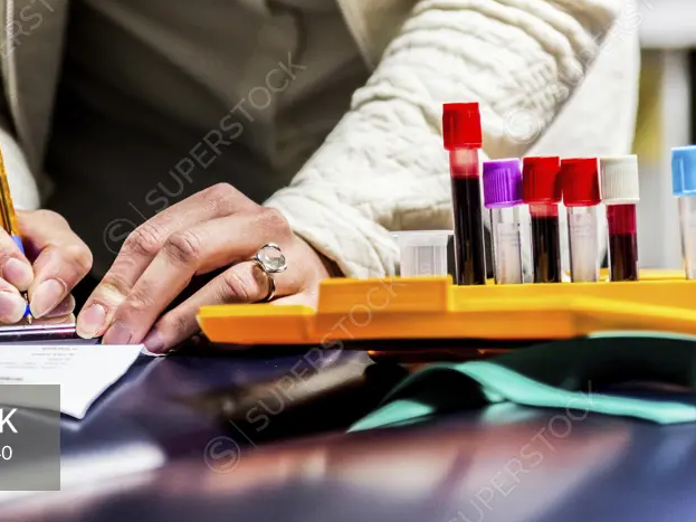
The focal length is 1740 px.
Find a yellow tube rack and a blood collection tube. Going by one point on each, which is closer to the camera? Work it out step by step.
Yellow tube rack: at (536, 307), depth ≈ 78.8 cm
Blood collection tube: at (466, 189), depth ≈ 88.9 cm
Comparison: 78.8 < 88.9
Closer to the camera: yellow tube rack
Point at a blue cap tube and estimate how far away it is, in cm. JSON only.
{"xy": [694, 208], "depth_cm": 85.9}
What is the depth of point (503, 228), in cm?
87.3
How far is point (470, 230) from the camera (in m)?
0.88
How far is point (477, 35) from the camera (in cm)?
114.2
